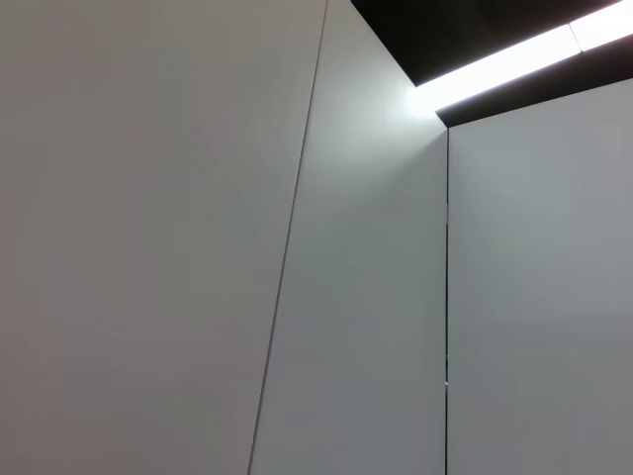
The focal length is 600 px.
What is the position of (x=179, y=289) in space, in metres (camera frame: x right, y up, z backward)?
(-0.106, -0.040, -0.493)

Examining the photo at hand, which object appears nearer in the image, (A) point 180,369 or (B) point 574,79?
(A) point 180,369

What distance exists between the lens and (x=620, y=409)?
72.3 centimetres

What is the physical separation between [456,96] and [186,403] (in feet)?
7.973

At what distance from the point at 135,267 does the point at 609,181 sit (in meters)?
0.661

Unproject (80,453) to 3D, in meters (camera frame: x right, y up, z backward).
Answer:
(-0.151, -0.141, -0.401)

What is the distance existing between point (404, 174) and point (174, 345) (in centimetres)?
48.4

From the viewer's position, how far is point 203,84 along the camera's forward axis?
21.99 inches

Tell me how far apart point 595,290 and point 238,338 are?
1.652 feet

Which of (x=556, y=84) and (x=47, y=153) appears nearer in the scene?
(x=47, y=153)

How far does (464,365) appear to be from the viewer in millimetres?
866

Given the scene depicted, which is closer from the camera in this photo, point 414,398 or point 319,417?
point 319,417

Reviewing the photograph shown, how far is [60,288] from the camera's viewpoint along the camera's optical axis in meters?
0.413

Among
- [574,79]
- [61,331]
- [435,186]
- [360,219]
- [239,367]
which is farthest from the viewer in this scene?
[574,79]

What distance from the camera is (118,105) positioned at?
48.0 cm

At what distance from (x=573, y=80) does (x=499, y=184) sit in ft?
6.515

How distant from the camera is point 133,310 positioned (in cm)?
45.4

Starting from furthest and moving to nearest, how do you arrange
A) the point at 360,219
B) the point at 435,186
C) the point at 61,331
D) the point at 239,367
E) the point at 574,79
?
the point at 574,79, the point at 435,186, the point at 360,219, the point at 239,367, the point at 61,331

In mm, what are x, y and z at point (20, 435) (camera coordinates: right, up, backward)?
(-178, -120, -373)

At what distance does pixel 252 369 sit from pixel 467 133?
0.638m

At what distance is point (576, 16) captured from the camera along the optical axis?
82.34 inches

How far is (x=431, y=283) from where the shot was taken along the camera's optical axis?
86.9 centimetres

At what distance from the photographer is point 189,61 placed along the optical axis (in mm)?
549
